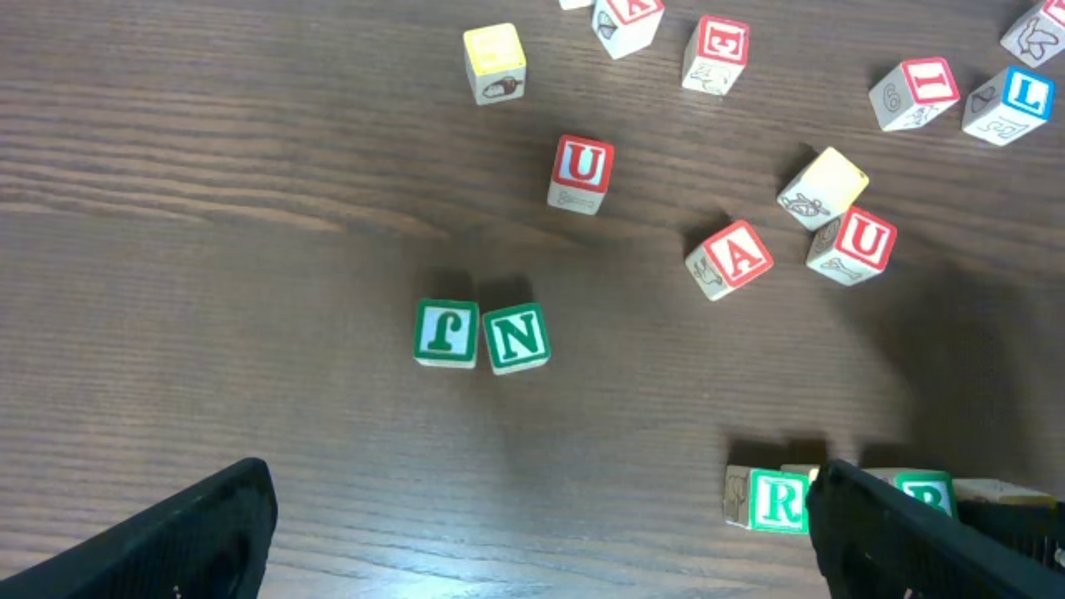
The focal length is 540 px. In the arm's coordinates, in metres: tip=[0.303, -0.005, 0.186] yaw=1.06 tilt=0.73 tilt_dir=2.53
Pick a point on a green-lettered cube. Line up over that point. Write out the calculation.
Green-lettered cube: pixel (450, 318)
Going straight down, the gripper lands at: (501, 461)
Error right in the image ≈ -0.027 m
Error up in the image ≈ 0.069 m
Image right, in the arm's axes = (cos(yaw), sin(yaw)) = (cos(1.06), sin(1.06)) = (0.489, 0.872)
Image up, in the arm's axes = (-sin(yaw), cos(yaw)) = (-0.872, 0.489)
Move = error right × image right + error up × image up = -0.027 × (0.489, 0.872) + 0.069 × (-0.872, 0.489) = (-0.073, 0.010) m
Goal = tip + move = (0.303, -0.005) + (-0.073, 0.010) = (0.230, 0.005) m
Length of the move = √((-0.073)² + 0.010²) = 0.074 m
Lined up to begin with (within 0.02 m)? 0.074 ≥ 0.02, so no
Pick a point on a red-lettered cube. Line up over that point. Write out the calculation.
Red-lettered cube: pixel (729, 258)
Going straight down, the gripper lands at: (501, 461)
Error right in the image ≈ 0.117 m
Error up in the image ≈ 0.104 m
Image right, in the arm's axes = (cos(yaw), sin(yaw)) = (cos(1.06), sin(1.06)) = (0.489, 0.872)
Image up, in the arm's axes = (-sin(yaw), cos(yaw)) = (-0.872, 0.489)
Move = error right × image right + error up × image up = 0.117 × (0.489, 0.872) + 0.104 × (-0.872, 0.489) = (-0.033, 0.153) m
Goal = tip + move = (0.303, -0.005) + (-0.033, 0.153) = (0.270, 0.148) m
Length of the move = √((-0.033)² + 0.153²) = 0.157 m
Lined up to begin with (within 0.02 m)? 0.157 ≥ 0.02, so no
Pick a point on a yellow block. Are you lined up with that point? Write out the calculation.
Yellow block: pixel (493, 47)
Going straight down, the gripper lands at: (501, 461)
Error right in the image ≈ -0.010 m
Error up in the image ≈ 0.225 m
Image right, in the arm's axes = (cos(yaw), sin(yaw)) = (cos(1.06), sin(1.06)) = (0.489, 0.872)
Image up, in the arm's axes = (-sin(yaw), cos(yaw)) = (-0.872, 0.489)
Move = error right × image right + error up × image up = -0.010 × (0.489, 0.872) + 0.225 × (-0.872, 0.489) = (-0.201, 0.101) m
Goal = tip + move = (0.303, -0.005) + (-0.201, 0.101) = (0.102, 0.096) m
Length of the move = √((-0.201)² + 0.101²) = 0.225 m
Lined up (within 0.02 m)? 0.225 ≥ 0.02, so no
